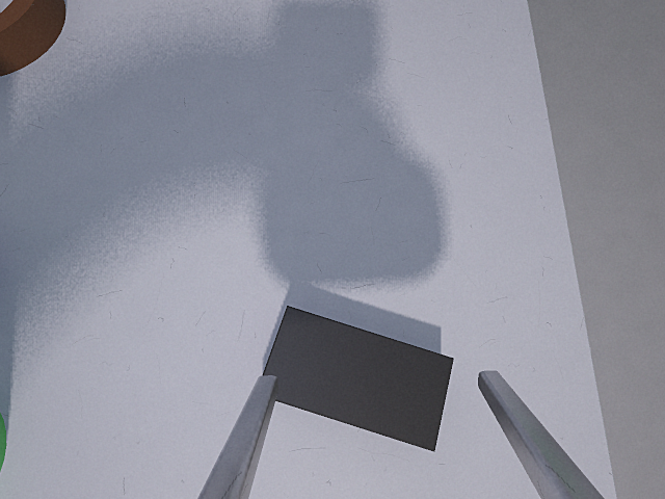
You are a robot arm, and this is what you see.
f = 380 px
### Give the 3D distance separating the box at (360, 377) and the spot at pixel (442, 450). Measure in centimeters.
Straight line: 6.0 cm.

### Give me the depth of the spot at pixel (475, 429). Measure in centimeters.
Its depth is about 19.4 cm.

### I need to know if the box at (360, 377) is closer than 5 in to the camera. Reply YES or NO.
NO

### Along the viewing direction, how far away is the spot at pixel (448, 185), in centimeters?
Close to 23.5 cm.

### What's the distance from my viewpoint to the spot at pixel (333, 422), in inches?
The depth is 7.6 in.

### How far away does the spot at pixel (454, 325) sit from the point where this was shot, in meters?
Roughly 0.209 m.

